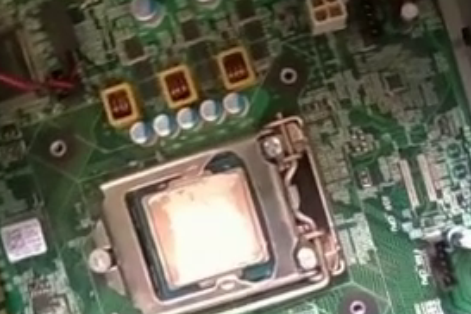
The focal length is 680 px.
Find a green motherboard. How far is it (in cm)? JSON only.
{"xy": [214, 188], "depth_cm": 20.7}
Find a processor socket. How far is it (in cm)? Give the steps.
Pixel: (221, 232)
Endpoints: (106, 279), (325, 199)
Size in pixels = sqrt((325 - 106)^2 + (279 - 199)^2) = 233 px
Physical size ≈ 7.2 cm
Depth = focal length * physical size / size in pixels = 680 * 7.2 / 233 = 21.0 cm
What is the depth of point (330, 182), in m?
0.211
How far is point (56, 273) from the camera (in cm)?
21.7
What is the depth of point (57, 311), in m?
0.218
